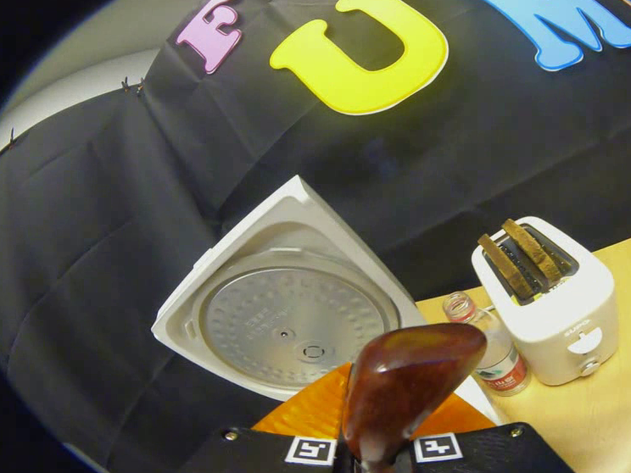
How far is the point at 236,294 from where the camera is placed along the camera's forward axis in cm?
22.7

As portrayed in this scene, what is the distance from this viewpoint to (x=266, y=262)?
214 mm

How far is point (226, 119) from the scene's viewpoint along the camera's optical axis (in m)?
0.684

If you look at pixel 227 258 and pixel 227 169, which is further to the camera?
pixel 227 169

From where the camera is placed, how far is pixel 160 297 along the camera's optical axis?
3.144ft

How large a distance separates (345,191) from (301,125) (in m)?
0.206

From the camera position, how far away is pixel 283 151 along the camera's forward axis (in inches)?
24.89

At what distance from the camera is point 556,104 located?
0.923ft

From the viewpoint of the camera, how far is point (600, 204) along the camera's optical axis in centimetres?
30.9

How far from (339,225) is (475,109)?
1.326 ft

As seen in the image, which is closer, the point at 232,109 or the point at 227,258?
the point at 227,258

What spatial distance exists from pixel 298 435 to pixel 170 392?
0.967m

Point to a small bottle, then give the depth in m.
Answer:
(496, 355), 0.219 m

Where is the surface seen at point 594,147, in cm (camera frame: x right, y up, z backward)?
(47.8, 19.9, -27.1)

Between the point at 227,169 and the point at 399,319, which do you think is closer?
the point at 399,319

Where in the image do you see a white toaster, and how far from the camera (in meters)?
(551, 304), 0.178 meters

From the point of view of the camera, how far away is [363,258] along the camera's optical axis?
202 mm

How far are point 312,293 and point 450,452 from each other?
18.1 cm

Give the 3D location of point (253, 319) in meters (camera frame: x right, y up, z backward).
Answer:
(-0.059, -0.083, -0.237)
